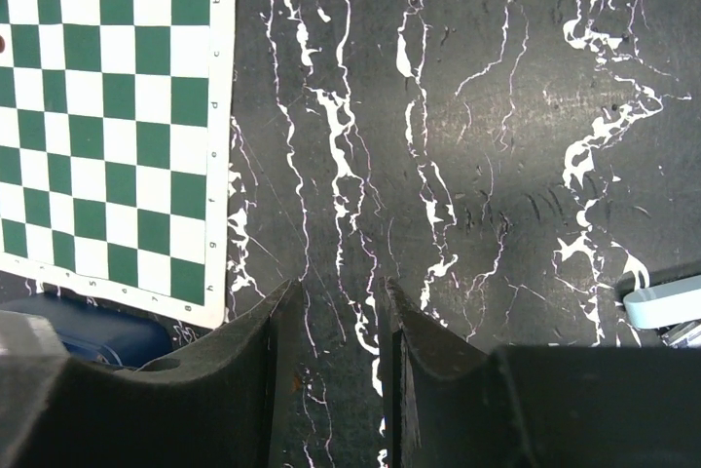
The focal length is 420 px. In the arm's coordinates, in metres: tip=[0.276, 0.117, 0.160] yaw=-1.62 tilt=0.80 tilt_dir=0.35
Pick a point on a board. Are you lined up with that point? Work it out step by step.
Board: pixel (92, 109)
Where the gripper would land if it went straight down: (425, 233)
Gap right in the image ≈ -0.292 m
Gap up in the image ≈ 0.097 m
Image right, in the arm's axes = (cos(yaw), sin(yaw)) = (cos(-1.62), sin(-1.62)) = (-0.049, -0.999)
Image up, in the arm's axes = (-sin(yaw), cos(yaw)) = (0.999, -0.049)
Move = gap right × image right + gap up × image up = -0.292 × (-0.049, -0.999) + 0.097 × (0.999, -0.049) = (0.111, 0.287) m
Target = tip + move = (0.276, 0.117) + (0.111, 0.287) = (0.387, 0.404) m
Length of the move = √(0.111² + 0.287²) = 0.308 m
Lined up (within 0.02 m)? 0.308 ≥ 0.02, so no
